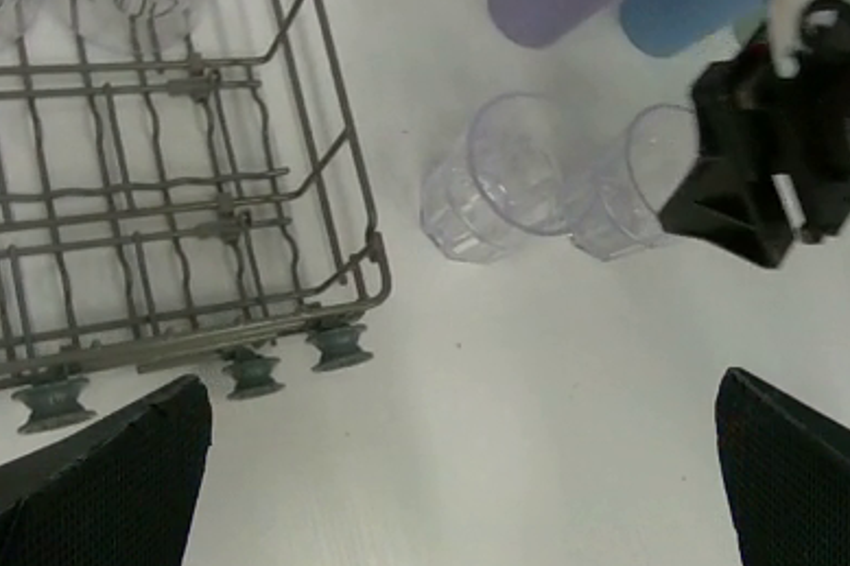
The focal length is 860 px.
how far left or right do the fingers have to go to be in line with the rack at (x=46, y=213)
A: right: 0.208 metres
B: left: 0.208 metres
B
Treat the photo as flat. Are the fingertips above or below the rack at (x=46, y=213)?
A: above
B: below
B
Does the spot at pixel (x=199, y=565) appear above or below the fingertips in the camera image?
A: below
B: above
A
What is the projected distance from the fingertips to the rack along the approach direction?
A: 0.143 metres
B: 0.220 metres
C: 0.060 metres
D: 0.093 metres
B
